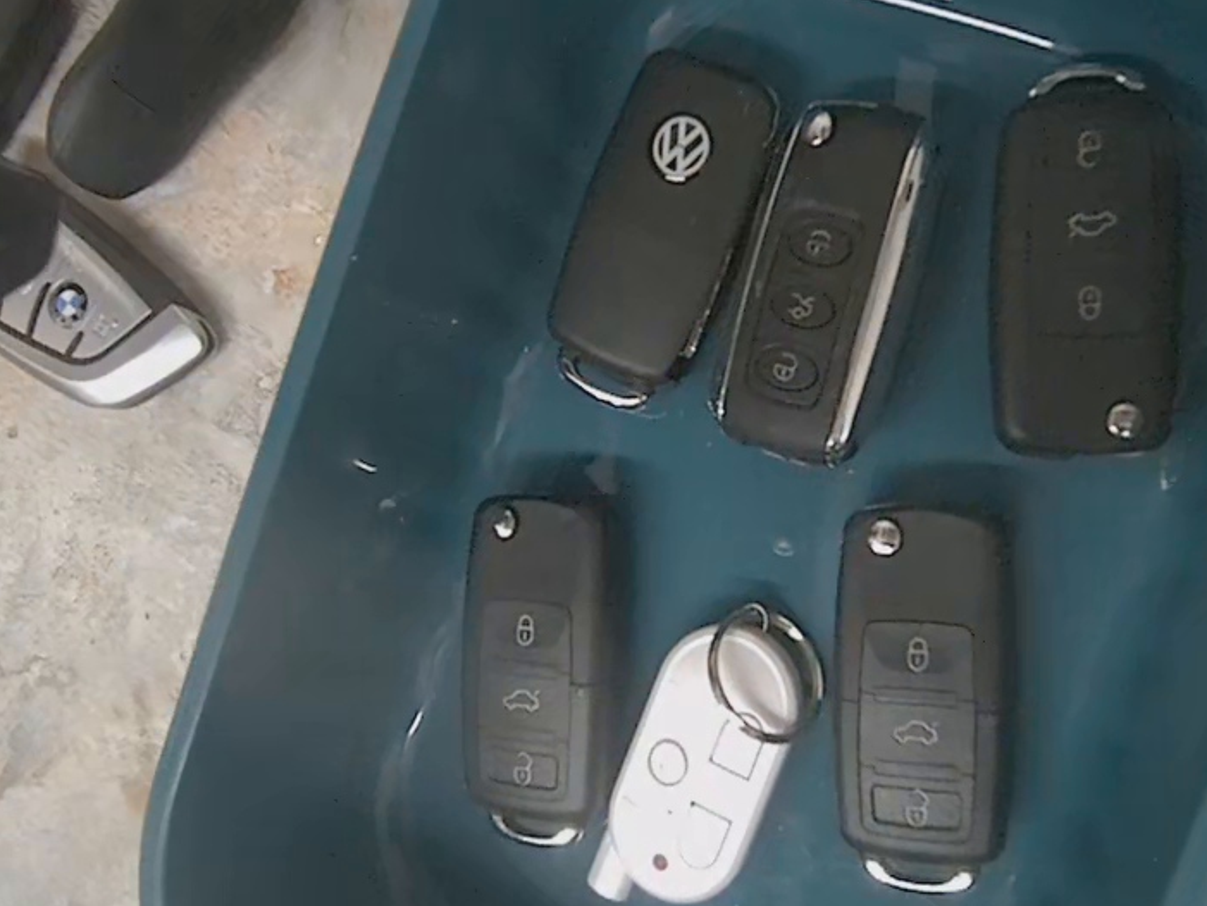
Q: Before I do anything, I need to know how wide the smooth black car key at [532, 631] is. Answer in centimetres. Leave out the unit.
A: 3.2
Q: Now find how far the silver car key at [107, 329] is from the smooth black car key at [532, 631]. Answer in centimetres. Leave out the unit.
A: 13.7
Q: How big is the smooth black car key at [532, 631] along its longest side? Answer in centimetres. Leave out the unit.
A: 6.9
